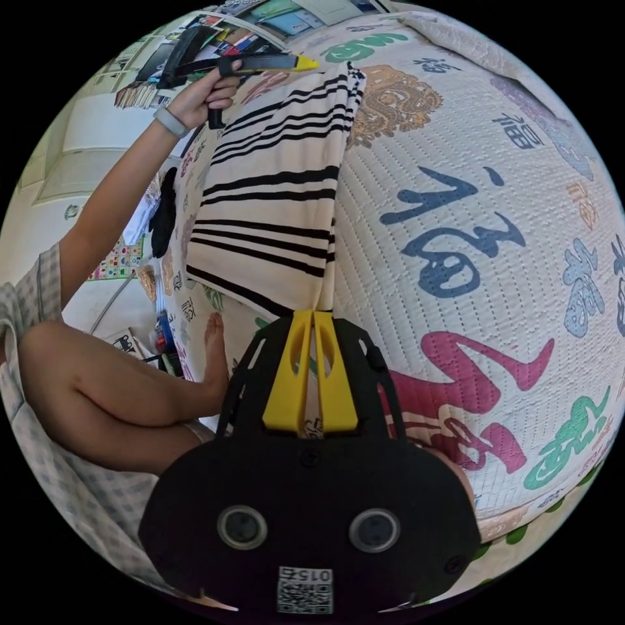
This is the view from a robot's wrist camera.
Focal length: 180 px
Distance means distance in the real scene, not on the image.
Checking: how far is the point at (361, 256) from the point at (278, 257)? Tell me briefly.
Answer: My estimate is 3.4 inches.
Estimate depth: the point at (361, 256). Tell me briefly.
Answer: Looks like 5.9 inches.
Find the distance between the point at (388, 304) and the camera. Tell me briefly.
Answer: The point at (388, 304) sits about 5.6 inches away.
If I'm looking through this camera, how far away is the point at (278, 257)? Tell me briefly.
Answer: It's roughly 7.3 inches from the lens.
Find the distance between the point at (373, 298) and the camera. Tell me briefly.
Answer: Roughly 5.9 inches from the viewpoint.
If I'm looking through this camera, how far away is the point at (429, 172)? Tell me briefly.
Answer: That's 4.0 inches.
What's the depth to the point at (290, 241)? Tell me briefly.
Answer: Somewhere near 7.0 inches.
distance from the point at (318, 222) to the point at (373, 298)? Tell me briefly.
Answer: I'd say 3.4 inches.
